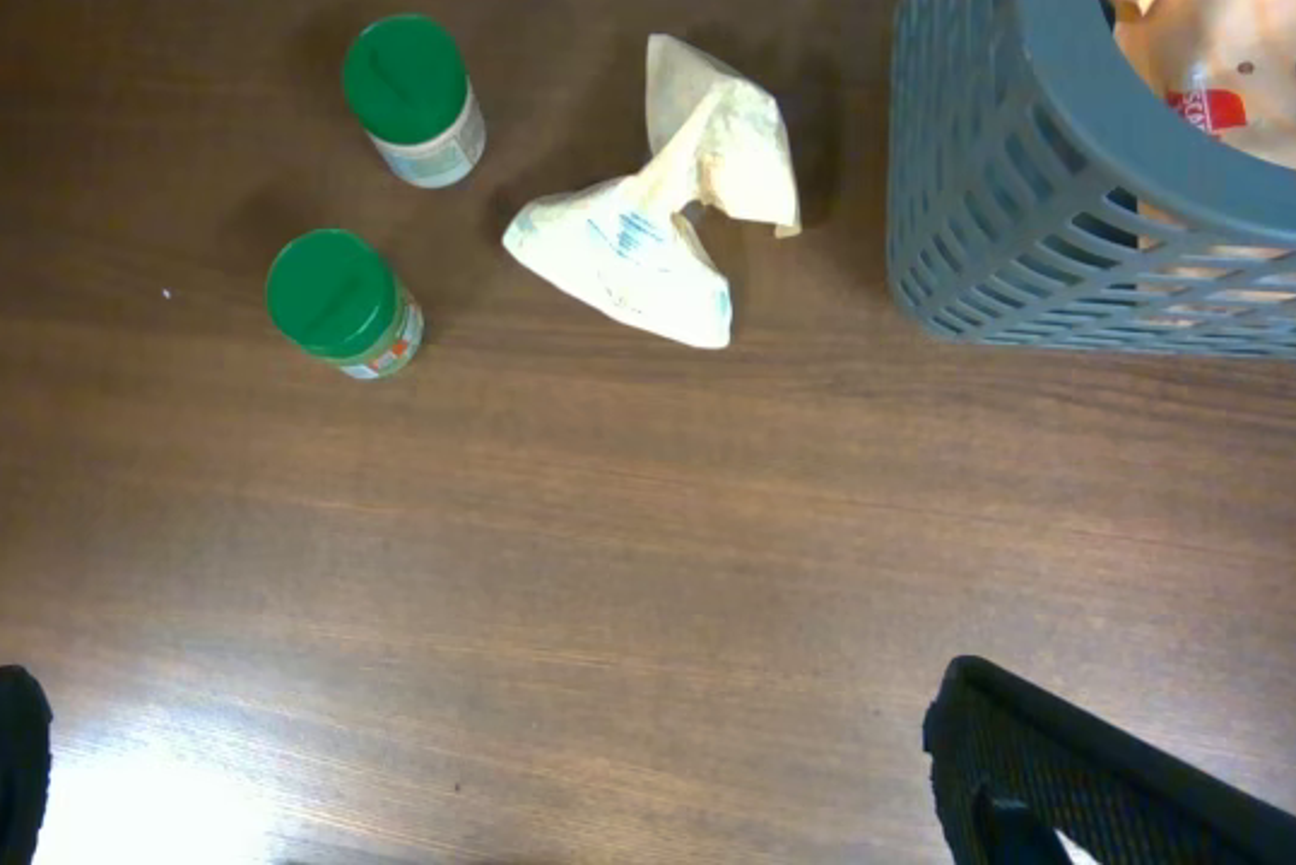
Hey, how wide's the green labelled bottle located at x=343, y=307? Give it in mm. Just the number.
63

